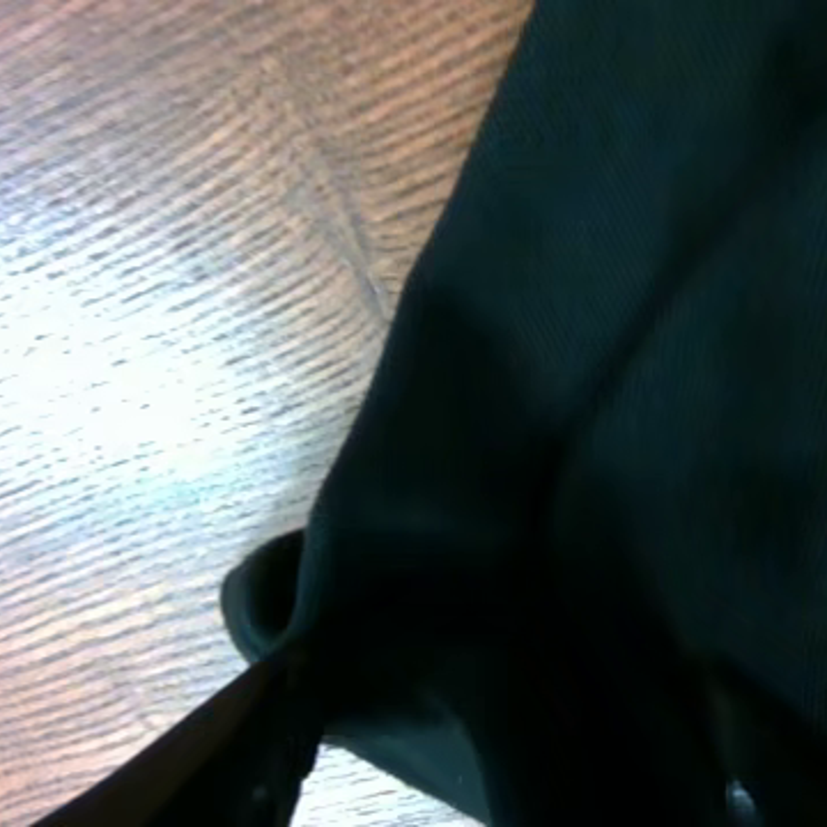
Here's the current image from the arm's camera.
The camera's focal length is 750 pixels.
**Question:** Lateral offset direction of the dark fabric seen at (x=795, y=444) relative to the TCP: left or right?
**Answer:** Right.

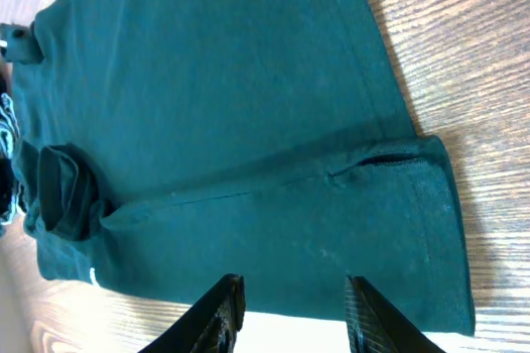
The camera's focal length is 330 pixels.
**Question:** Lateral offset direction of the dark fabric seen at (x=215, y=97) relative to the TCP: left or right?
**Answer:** Left.

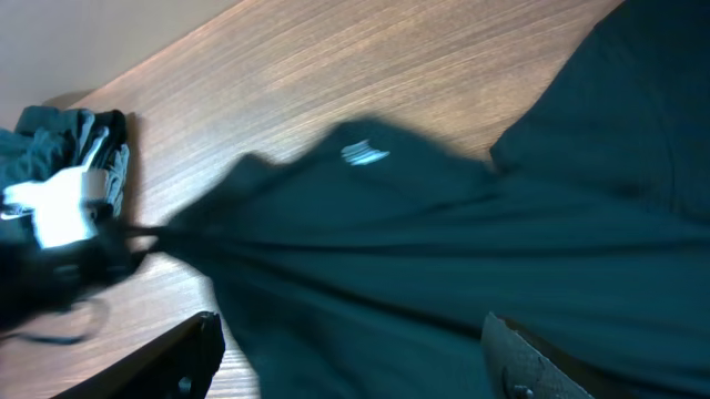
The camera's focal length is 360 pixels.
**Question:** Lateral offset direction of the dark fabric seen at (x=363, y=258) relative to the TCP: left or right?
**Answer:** Right.

